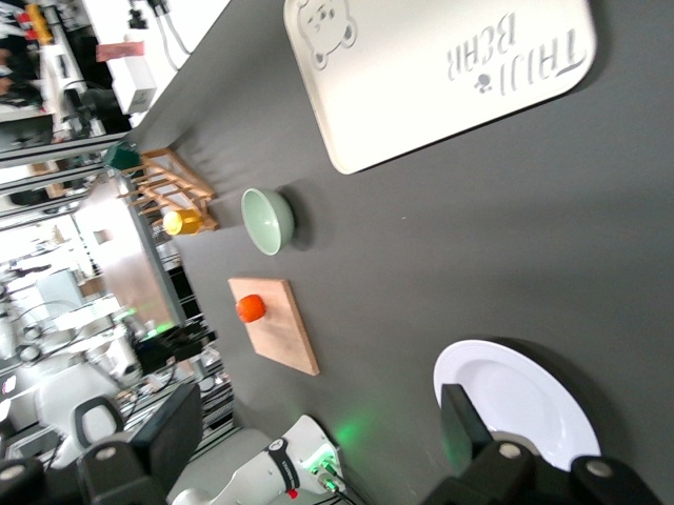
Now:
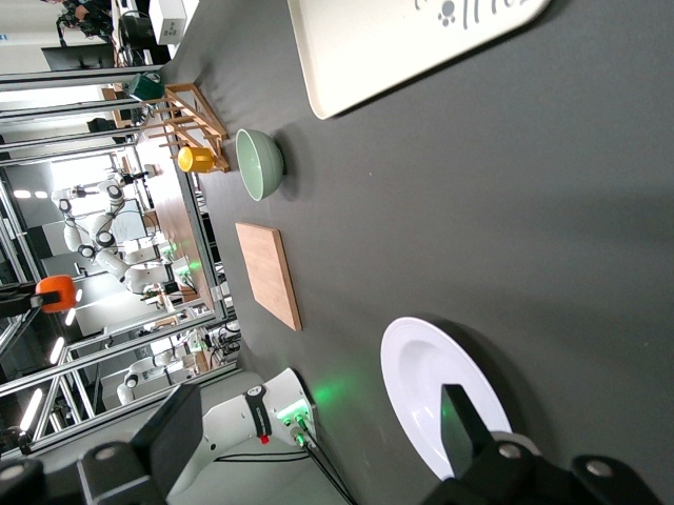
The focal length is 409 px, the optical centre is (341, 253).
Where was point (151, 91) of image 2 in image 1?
[128, 160]
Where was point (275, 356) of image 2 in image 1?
[282, 406]
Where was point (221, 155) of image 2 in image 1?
[208, 214]
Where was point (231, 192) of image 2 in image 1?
[219, 249]
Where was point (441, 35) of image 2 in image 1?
[478, 100]
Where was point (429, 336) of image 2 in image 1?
[490, 353]
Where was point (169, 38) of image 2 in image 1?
[136, 107]
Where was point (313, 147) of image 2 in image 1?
[331, 199]
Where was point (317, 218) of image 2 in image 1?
[338, 263]
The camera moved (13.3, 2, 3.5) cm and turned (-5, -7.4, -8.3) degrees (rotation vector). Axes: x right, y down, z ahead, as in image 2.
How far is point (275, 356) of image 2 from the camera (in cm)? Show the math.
Same point in image 1: (282, 406)
Lens distortion: small
Corrected for the turn = (282, 406) rotated by (5, 7.4, 8.3) degrees = (318, 359)
Parallax in x = 318 - 275 = 43 px
Pixels from centre = 318 - 341 = -23 px
Depth = (focal length * move right - pixels from centre * move ahead) / parallax = (409 * 13.3 - (-23) * 3.5) / 43 = (5439.7 - (-80.5)) / 43 = 5520.2 / 43 = 128.4 cm
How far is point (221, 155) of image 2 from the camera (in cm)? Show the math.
Same point in image 1: (208, 214)
Lens distortion: small
Corrected for the turn = (208, 214) rotated by (5, 7.4, 8.3) degrees = (272, 165)
Parallax in x = 272 - 221 = 51 px
Pixels from centre = 272 - 341 = -69 px
Depth = (focal length * move right - pixels from centre * move ahead) / parallax = (409 * 13.3 - (-69) * 3.5) / 51 = (5439.7 - (-241.5)) / 51 = 5681.2 / 51 = 111.4 cm
